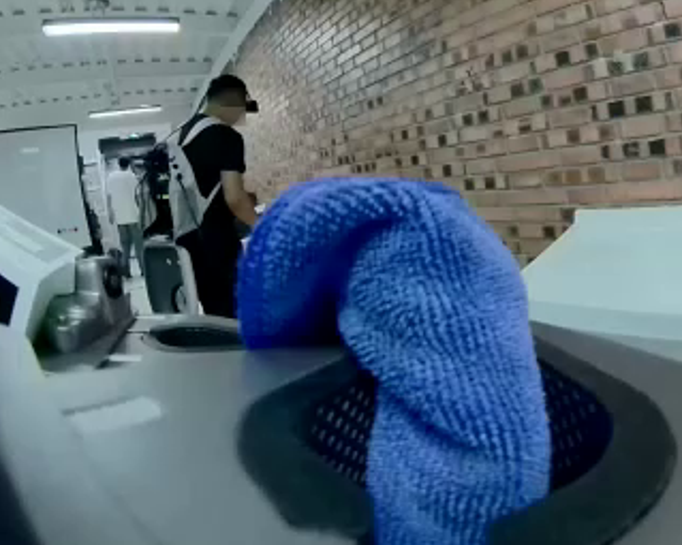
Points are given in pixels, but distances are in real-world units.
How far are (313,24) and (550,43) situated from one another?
1.59 m

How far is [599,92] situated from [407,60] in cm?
83.0

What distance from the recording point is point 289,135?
236.7cm

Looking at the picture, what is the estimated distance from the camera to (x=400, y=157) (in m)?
1.38

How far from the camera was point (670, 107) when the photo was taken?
1.429 feet

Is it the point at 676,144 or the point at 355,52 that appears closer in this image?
the point at 676,144

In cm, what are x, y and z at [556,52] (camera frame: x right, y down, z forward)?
(58.8, -61.0, 62.1)

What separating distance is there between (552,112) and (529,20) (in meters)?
0.31

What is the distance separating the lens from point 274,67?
2296 millimetres

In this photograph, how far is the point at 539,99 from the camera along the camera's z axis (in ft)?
2.41

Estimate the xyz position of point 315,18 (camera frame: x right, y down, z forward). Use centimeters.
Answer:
(-27.4, -149.6, 163.7)

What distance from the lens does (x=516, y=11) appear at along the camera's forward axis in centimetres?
66.4

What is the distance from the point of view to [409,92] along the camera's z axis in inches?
46.97

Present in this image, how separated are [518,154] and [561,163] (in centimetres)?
15.5

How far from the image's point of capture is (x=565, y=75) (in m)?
0.63

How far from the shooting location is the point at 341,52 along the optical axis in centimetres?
151.1

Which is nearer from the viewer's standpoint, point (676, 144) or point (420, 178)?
point (676, 144)

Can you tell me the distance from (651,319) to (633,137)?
1.884 ft

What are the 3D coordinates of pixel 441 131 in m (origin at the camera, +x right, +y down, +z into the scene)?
(0.369, -0.537, 1.123)

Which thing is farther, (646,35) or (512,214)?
(512,214)

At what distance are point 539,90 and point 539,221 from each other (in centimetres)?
43.7

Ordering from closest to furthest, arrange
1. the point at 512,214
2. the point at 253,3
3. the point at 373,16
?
1. the point at 512,214
2. the point at 373,16
3. the point at 253,3

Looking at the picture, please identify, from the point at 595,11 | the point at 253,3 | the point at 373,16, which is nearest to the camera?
the point at 595,11
